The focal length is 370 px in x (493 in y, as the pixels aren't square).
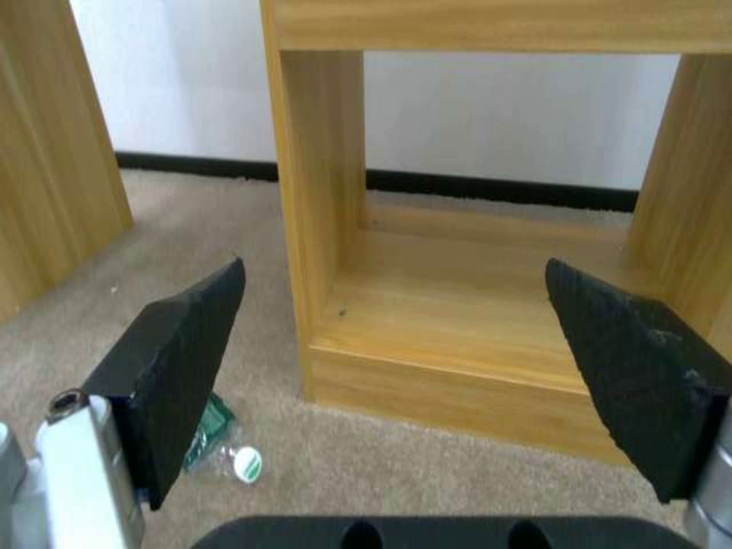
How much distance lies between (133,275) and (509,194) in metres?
1.050

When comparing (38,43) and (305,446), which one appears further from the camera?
(38,43)

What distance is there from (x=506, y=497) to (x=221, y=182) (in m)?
1.166

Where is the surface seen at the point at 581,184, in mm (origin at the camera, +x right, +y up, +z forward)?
(603, 192, 1038)

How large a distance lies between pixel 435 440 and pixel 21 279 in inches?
37.83

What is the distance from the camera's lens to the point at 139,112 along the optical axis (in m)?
1.323

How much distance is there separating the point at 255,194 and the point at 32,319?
63.8 cm

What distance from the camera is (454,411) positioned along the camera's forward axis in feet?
2.006

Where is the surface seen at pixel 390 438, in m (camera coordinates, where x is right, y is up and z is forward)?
(0.041, -0.217, 0.656)

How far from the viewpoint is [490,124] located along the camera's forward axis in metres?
1.034

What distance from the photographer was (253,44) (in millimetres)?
1118

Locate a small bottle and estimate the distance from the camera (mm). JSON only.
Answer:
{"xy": [222, 450], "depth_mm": 636}

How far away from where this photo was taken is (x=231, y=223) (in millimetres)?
1138

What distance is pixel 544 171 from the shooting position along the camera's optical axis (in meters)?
1.048

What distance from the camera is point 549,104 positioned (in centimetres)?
97.7

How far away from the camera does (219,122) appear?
1.260 meters

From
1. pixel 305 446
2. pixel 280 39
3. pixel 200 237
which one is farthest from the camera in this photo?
pixel 200 237

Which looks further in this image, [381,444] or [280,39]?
[381,444]
